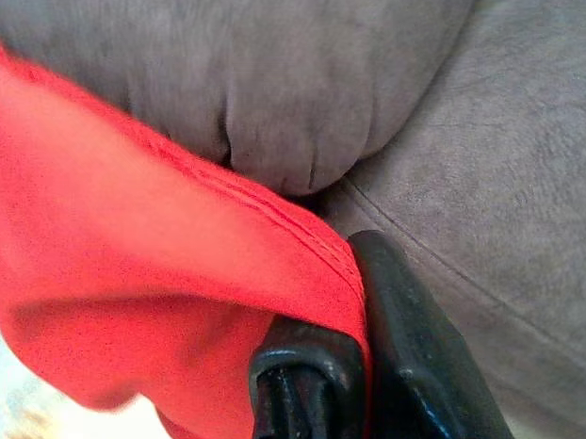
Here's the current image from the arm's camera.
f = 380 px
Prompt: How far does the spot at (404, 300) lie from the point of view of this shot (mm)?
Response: The camera is 62 millimetres from the spot at (404, 300).

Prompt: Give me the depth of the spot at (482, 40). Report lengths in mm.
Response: It's about 176 millimetres away.

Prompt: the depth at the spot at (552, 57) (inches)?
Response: Estimated at 6.3 inches.

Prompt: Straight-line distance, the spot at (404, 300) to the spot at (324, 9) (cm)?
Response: Looks like 10.3 centimetres.

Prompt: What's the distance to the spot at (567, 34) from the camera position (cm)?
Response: Depth: 16.1 centimetres.

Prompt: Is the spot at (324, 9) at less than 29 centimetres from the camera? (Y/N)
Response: Y

